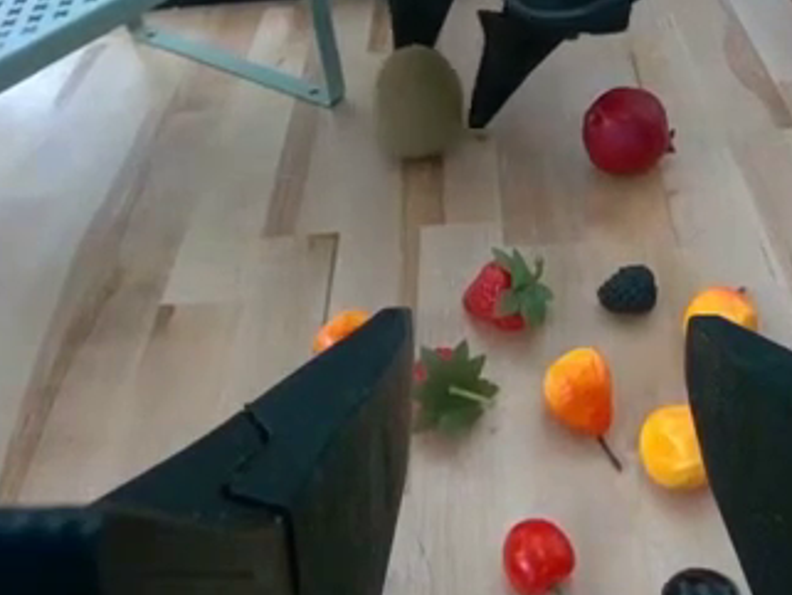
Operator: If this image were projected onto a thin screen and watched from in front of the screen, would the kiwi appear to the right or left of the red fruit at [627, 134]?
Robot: left
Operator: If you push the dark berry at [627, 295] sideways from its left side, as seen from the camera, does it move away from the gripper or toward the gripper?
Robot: away from the gripper
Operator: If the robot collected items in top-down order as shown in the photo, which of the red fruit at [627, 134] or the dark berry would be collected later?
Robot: the dark berry
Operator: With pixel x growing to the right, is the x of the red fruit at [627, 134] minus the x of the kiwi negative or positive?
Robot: positive
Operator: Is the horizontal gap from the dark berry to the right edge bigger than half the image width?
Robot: no
